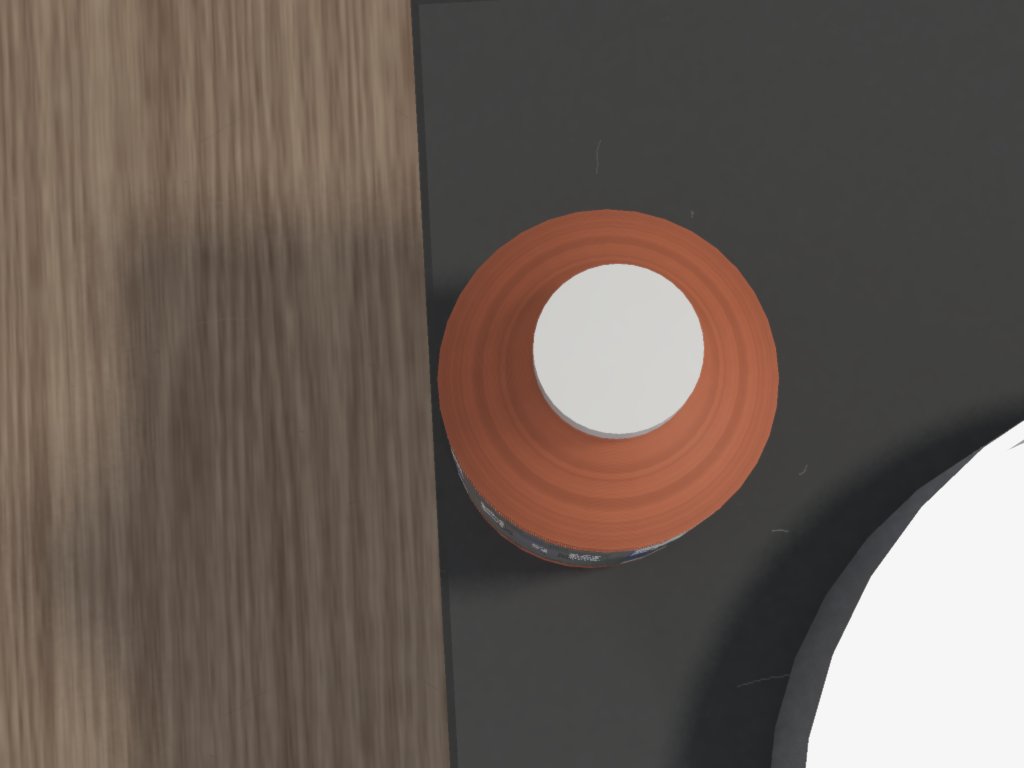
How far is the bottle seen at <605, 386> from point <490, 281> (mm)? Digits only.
61

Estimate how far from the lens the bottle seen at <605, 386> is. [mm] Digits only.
540

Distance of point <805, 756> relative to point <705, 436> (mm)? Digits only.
82

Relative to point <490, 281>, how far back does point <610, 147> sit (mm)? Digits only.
149

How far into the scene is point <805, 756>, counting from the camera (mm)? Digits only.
620

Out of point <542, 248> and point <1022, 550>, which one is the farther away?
point <1022, 550>

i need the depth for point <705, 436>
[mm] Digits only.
577

